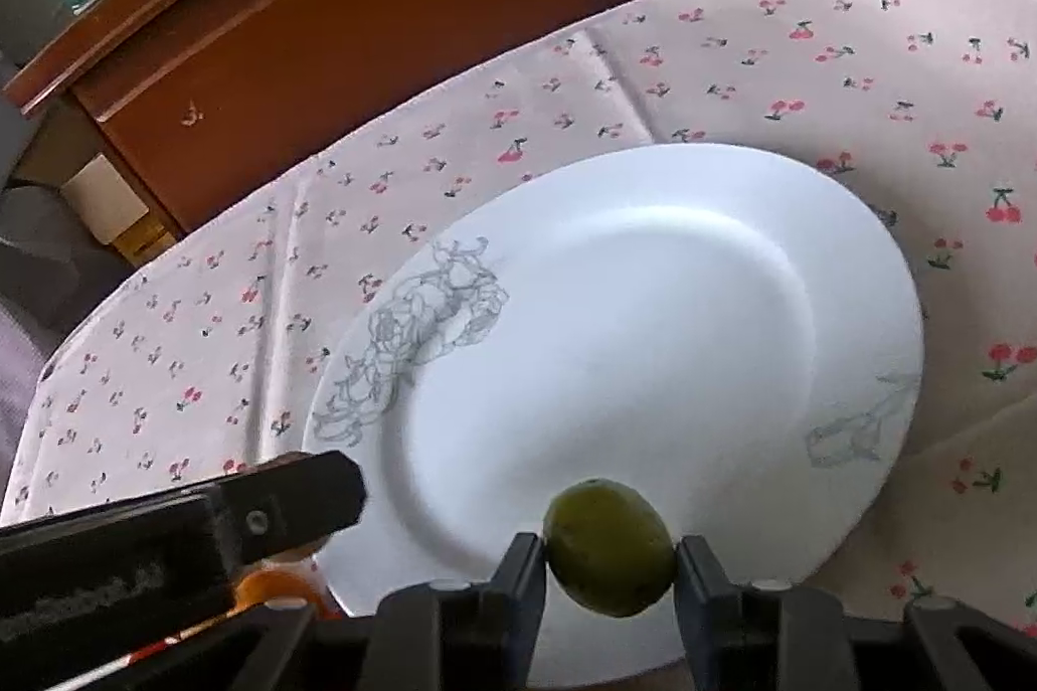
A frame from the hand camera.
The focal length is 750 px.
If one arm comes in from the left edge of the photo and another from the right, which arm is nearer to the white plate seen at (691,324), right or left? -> Right.
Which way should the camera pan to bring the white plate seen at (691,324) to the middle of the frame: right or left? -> Right.
